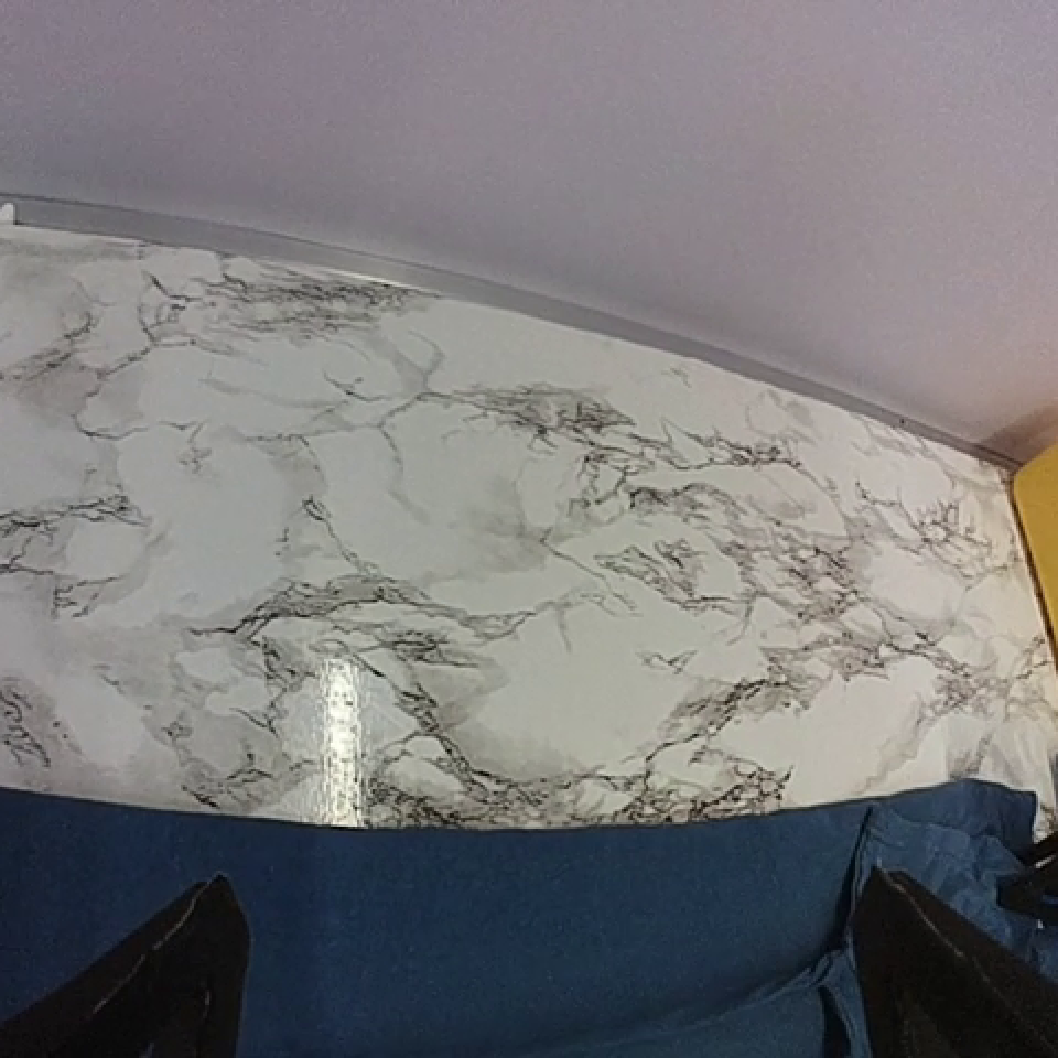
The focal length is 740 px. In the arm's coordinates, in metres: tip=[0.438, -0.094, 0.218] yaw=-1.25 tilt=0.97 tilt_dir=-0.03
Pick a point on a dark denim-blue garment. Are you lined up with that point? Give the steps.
Dark denim-blue garment: pixel (624, 942)
Going straight down, the gripper lands at: (312, 893)
Gap right in the image ≈ 0.139 m
Gap up in the image ≈ -0.021 m
Image right, in the arm's axes = (cos(yaw), sin(yaw)) = (cos(-1.25), sin(-1.25)) = (0.315, -0.949)
Image up, in the arm's axes = (-sin(yaw), cos(yaw)) = (0.949, 0.315)
Move = gap right × image right + gap up × image up = 0.139 × (0.315, -0.949) + (-0.021) × (0.949, 0.315) = (0.024, -0.139) m
New position = tip + move = (0.438, -0.094) + (0.024, -0.139) = (0.462, -0.233) m
Length of the move = √(0.024² + (-0.139)²) = 0.141 m
Lined up (within 0.02 m)? 0.141 ≥ 0.02, so no
